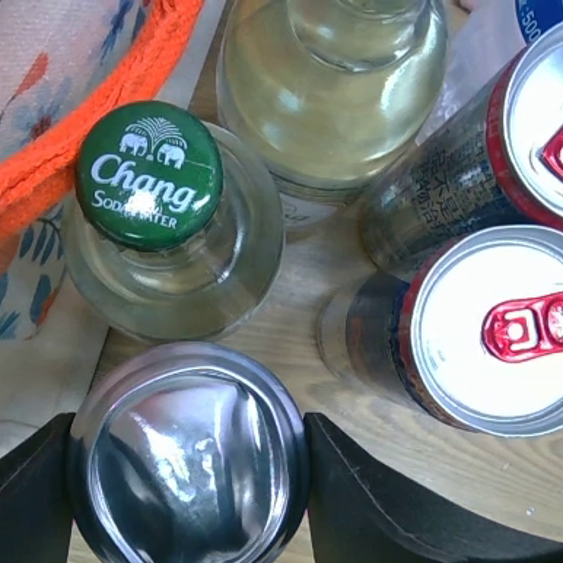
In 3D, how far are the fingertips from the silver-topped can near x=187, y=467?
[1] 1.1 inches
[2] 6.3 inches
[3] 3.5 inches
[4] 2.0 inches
[1]
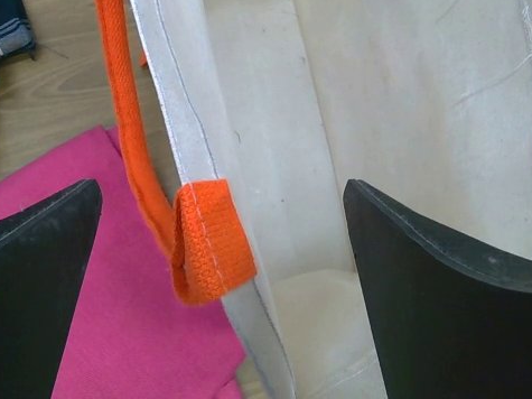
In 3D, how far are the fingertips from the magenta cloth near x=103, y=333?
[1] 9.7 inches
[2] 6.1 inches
[1]
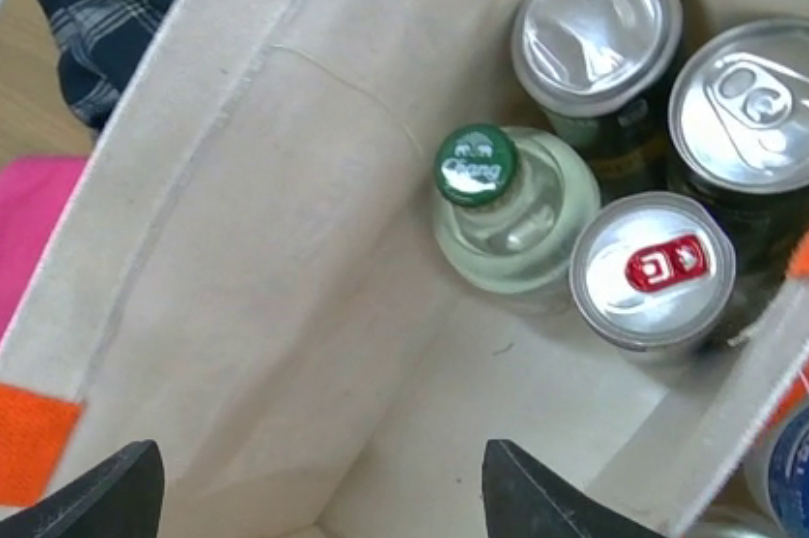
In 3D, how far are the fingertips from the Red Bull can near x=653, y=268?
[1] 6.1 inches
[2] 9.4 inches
[1]
